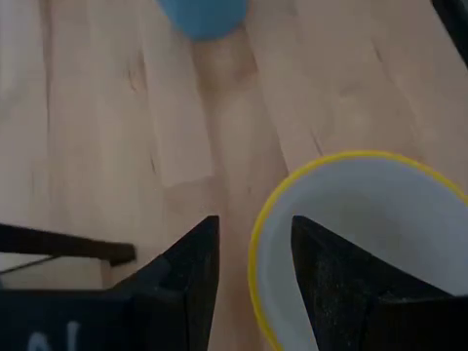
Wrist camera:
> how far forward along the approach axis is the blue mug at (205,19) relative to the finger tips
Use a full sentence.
The axial distance from the jaws to the blue mug at (205,19) is 18.6 cm.
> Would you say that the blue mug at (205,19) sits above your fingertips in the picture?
Yes.
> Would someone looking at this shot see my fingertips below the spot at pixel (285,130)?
Yes.
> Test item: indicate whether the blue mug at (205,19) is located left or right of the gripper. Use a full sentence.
With respect to the fingers, the blue mug at (205,19) is located on the left.
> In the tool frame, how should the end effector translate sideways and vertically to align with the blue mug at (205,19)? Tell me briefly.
Move 3.3 cm to the left and 9.0 cm up.
